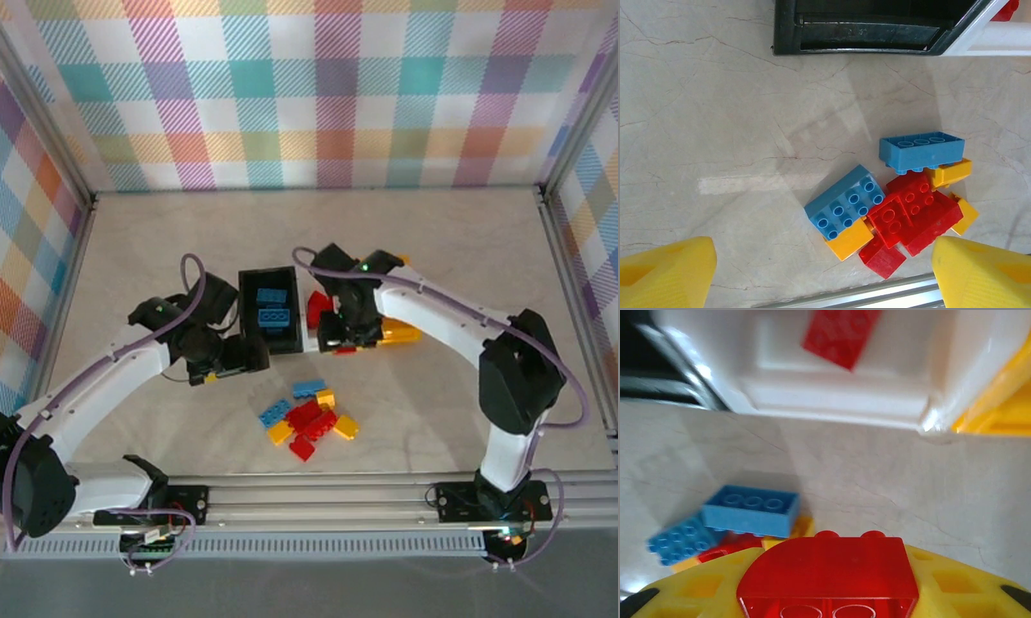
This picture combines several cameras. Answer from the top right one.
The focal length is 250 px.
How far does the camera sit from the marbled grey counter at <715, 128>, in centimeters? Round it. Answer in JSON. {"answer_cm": 18}
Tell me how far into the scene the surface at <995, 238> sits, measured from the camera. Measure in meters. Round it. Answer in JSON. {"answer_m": 0.32}
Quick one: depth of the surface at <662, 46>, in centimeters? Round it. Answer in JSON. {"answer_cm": 16}
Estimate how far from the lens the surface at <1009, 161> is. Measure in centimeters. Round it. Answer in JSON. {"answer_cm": 28}
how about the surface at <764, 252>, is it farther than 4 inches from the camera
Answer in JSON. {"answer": true}
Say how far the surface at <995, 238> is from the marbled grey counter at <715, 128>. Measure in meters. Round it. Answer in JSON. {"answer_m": 0.35}
